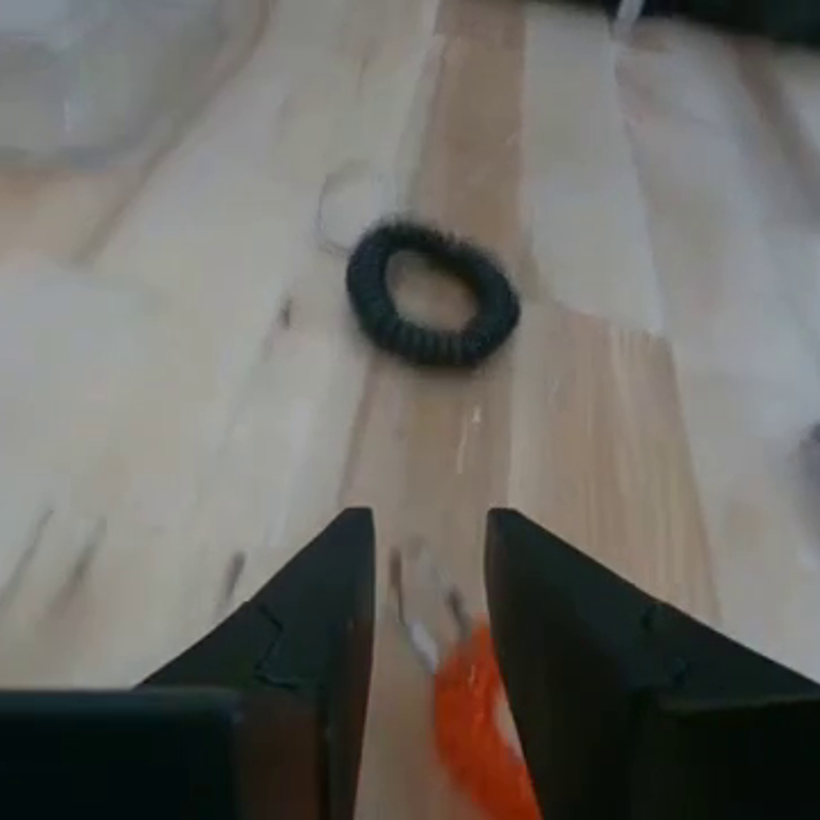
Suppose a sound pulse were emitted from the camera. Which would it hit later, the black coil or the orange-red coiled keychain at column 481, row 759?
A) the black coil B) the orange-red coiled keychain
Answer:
A)
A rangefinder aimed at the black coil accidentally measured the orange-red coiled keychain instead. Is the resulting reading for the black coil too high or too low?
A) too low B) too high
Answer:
A)
